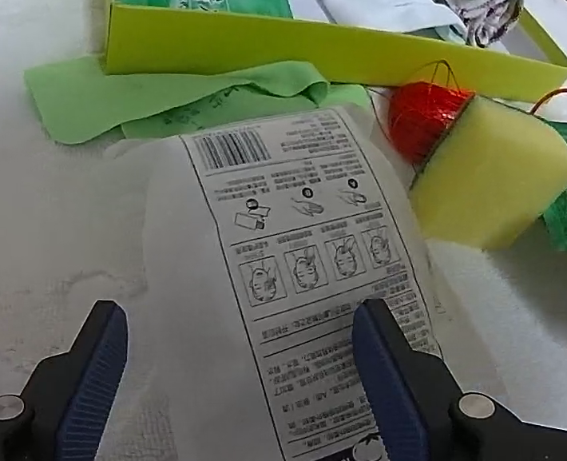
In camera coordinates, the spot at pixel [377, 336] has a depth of 10.3 centimetres.
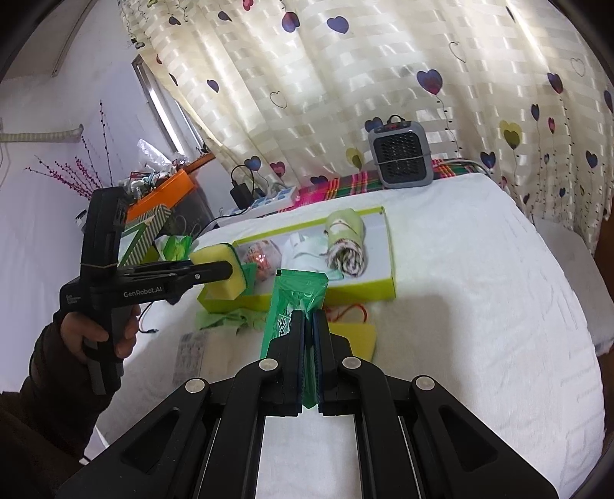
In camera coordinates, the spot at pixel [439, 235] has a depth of 28.3 centimetres.
